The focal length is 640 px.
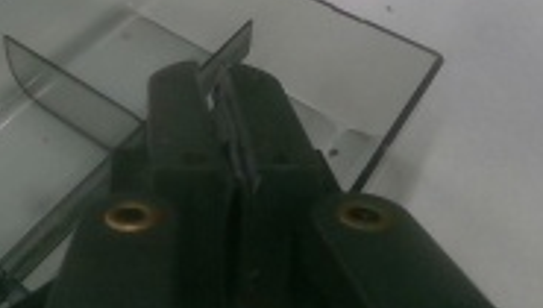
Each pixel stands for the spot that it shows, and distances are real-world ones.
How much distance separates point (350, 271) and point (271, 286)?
0.062 ft

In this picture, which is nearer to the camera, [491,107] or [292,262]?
[292,262]

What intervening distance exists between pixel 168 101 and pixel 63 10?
16.3cm

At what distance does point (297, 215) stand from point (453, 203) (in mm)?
150

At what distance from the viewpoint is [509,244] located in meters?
0.215

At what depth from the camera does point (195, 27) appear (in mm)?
249

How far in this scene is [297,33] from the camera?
0.215 meters

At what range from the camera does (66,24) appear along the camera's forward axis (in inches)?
9.23

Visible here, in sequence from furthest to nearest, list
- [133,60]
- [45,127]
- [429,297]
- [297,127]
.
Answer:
[133,60] → [45,127] → [297,127] → [429,297]

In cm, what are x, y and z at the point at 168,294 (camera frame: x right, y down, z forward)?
(-1.0, 1.3, 6.2)

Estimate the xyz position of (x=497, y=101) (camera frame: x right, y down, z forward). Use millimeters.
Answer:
(81, -21, 254)

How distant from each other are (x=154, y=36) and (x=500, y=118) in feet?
0.426

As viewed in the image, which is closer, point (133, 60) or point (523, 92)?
point (133, 60)

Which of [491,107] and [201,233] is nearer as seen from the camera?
[201,233]

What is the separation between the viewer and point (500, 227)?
0.218 m

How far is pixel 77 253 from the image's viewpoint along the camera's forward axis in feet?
0.214

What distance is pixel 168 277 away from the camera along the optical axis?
6.4 cm

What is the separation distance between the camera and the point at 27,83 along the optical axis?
0.205m

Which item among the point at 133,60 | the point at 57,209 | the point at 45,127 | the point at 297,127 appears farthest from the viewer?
the point at 133,60

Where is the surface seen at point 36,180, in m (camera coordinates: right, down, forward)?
(-0.073, 0.009, 0.192)

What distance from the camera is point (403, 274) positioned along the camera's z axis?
0.067 meters

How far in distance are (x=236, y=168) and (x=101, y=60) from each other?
0.522 ft
